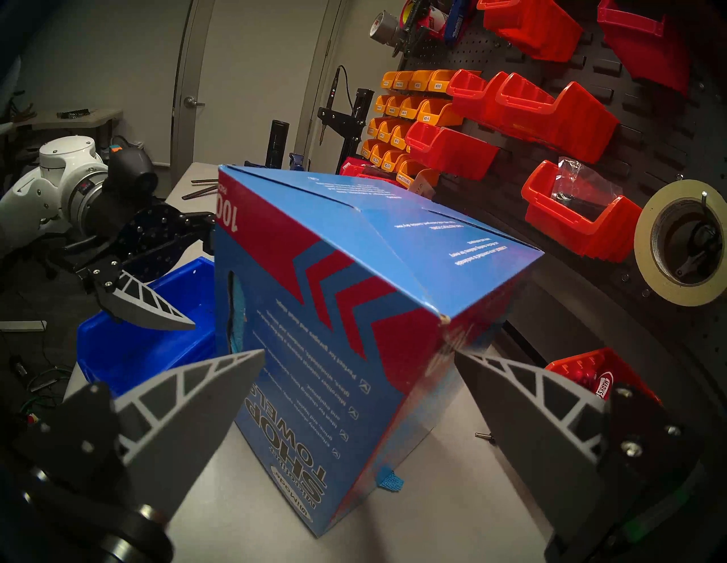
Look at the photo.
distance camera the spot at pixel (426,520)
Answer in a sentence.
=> The estimated depth of the spot at pixel (426,520) from the camera is 235 mm.
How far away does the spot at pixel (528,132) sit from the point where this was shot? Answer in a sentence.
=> Seen from the camera, the spot at pixel (528,132) lies at a depth of 326 mm.
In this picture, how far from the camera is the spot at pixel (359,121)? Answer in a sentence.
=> The camera depth at the spot at pixel (359,121) is 826 mm.
